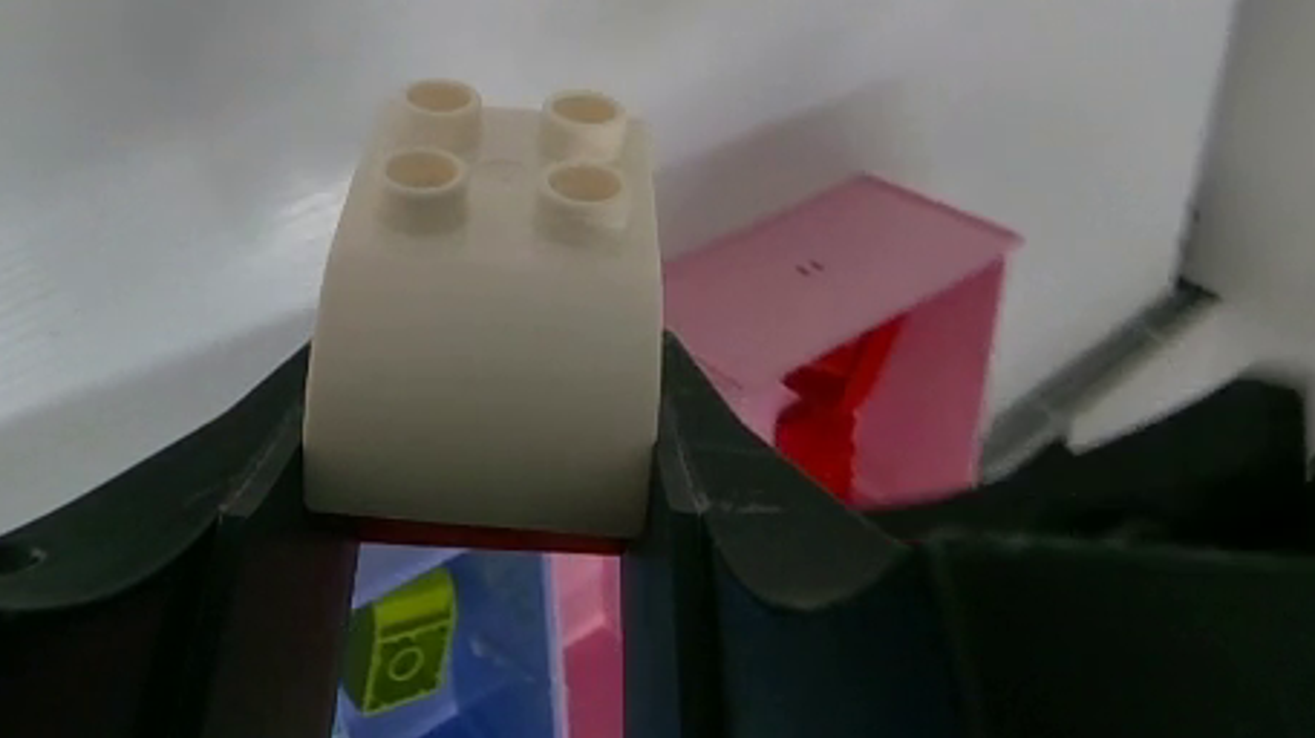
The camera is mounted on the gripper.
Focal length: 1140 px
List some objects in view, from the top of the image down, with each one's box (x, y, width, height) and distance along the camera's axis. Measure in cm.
pink box: [666, 176, 352, 328], 40.2 cm
green toy building block: [343, 568, 113, 147], 38.4 cm

